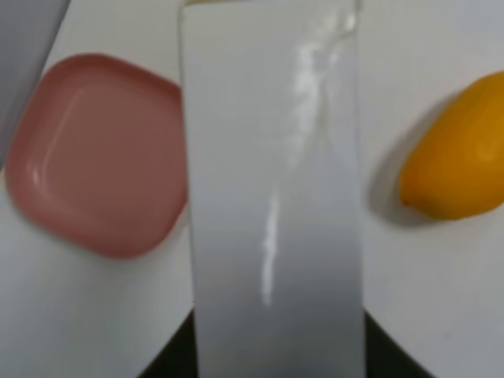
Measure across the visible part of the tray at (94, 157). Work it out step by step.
Actual size ≈ 13.1 cm
Edge pixels: (70, 240), (142, 69)
Size in the image = sqrt((142 - 70)^2 + (240 - 69)^2) = 186 px
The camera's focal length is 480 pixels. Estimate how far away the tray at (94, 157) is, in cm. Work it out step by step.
Distance from the camera = focal length * actual size / size in the image = 480 * 13.1 / 186 = 33.8 cm
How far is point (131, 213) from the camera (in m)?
0.337
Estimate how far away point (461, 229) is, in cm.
32.7
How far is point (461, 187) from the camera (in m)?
0.273
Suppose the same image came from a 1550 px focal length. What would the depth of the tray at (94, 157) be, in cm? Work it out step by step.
Distance from the camera = focal length * actual size / size in the image = 1550 * 13.1 / 186 = 109.2 cm
